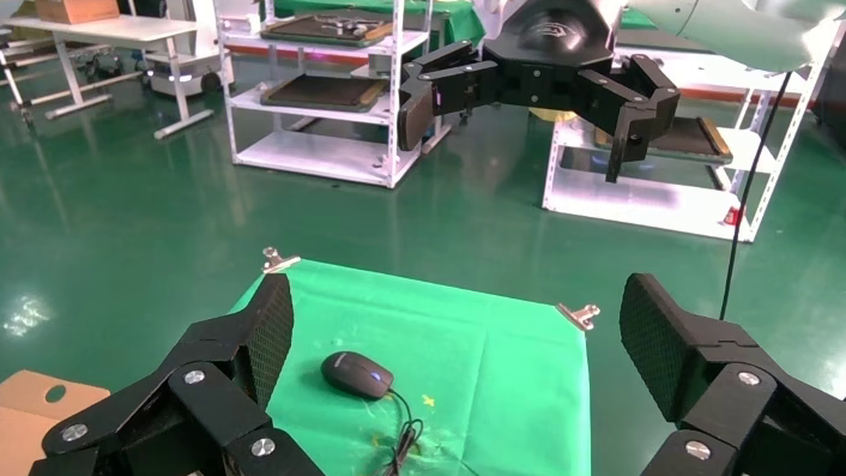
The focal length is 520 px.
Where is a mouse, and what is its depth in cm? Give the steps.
Location: (354, 374)
Opposite edges: (324, 361), (390, 387)
Apparent span = √((390 - 324)² + (387 - 361)²) = 71 px
Real span ≈ 9.5 cm
Depth = focal length × real span / apparent span = 520 × 9.5 / 71 = 69.6 cm
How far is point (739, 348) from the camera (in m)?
0.117
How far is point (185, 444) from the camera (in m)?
0.103
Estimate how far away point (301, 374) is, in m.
0.721
